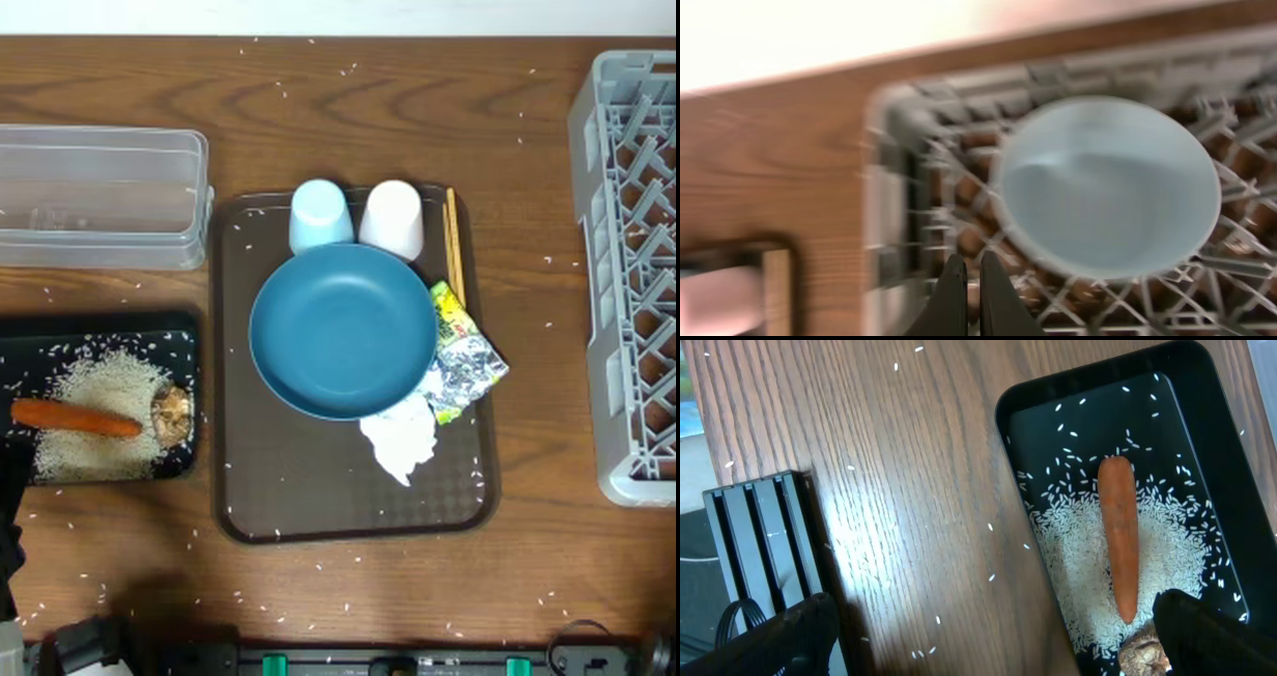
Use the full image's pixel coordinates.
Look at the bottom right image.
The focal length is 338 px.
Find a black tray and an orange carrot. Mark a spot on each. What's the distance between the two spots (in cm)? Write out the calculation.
Black tray: pixel (1016, 416), depth ≈ 27.9 cm
Orange carrot: pixel (1119, 536), depth ≈ 26.0 cm
Gap across the image ≈ 12.4 cm
Depth gap = 27.9 - 26.0 = 1.9 cm
Distance = √(gap across the image² + depth gap²) = √(12.4² + 1.9²) = 12.5 cm
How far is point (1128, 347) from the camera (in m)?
0.30
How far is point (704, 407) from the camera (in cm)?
25.1
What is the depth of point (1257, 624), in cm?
29.3
